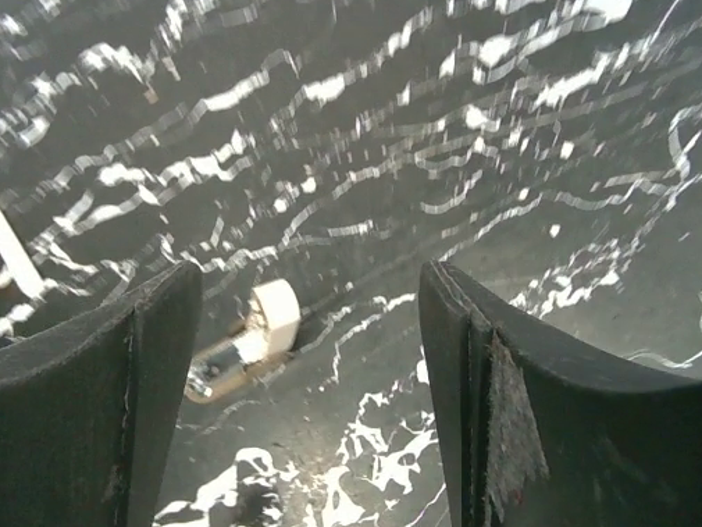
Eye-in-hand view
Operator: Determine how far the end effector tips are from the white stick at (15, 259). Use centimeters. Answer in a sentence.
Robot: The fingertips are 31.4 centimeters from the white stick at (15, 259).
